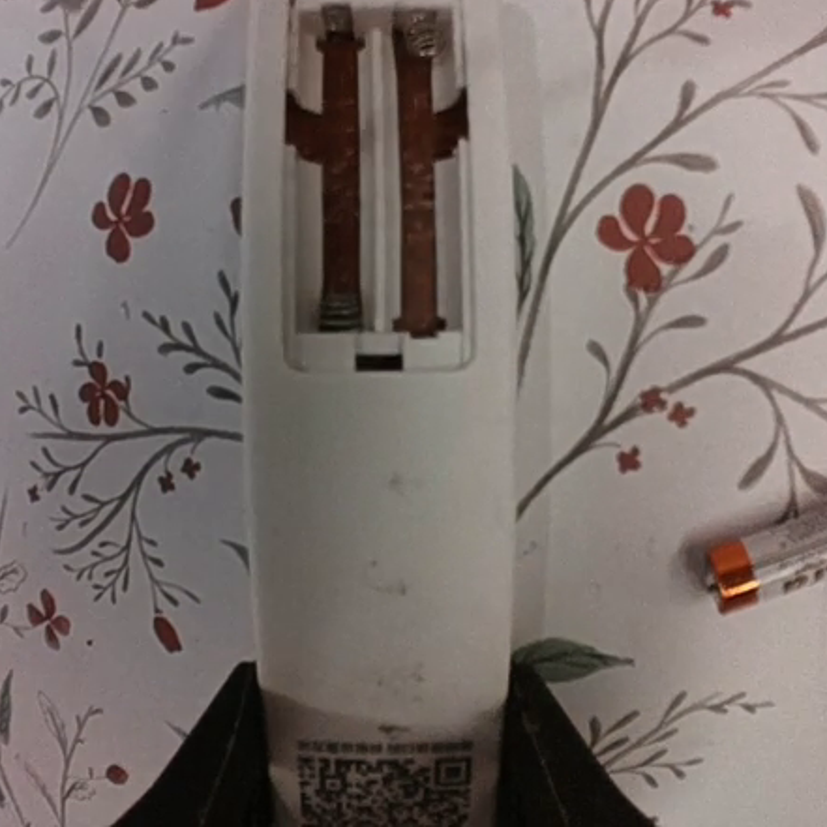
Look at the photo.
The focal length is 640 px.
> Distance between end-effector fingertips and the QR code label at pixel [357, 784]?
About 0.02 m.
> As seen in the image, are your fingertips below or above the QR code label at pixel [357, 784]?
Above.
